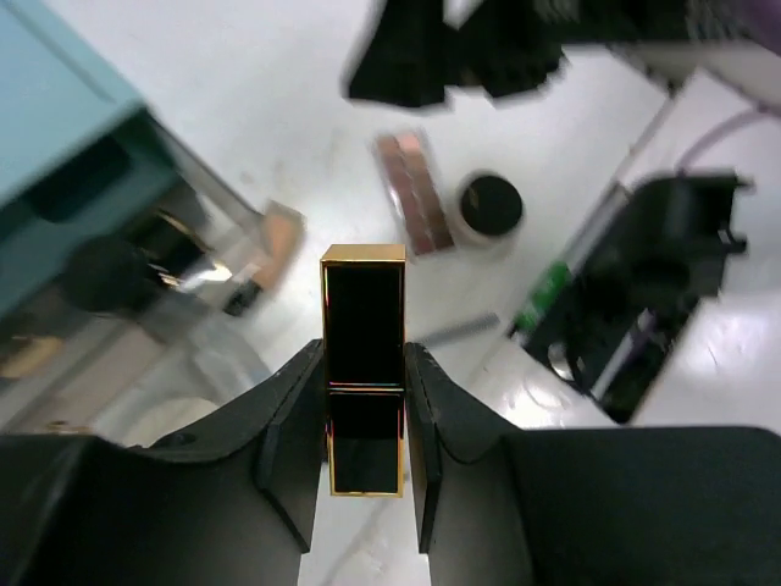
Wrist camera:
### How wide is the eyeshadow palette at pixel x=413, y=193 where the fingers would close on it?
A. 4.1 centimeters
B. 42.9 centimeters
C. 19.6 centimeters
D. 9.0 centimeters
A. 4.1 centimeters

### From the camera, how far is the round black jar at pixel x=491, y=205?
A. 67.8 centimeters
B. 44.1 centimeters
B. 44.1 centimeters

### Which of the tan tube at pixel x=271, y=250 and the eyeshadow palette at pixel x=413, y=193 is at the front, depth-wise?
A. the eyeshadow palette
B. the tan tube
B. the tan tube

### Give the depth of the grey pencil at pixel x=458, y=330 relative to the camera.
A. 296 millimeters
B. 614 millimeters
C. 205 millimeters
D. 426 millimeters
D. 426 millimeters

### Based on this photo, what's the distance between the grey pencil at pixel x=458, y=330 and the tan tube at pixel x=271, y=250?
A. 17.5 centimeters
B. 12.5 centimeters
A. 17.5 centimeters

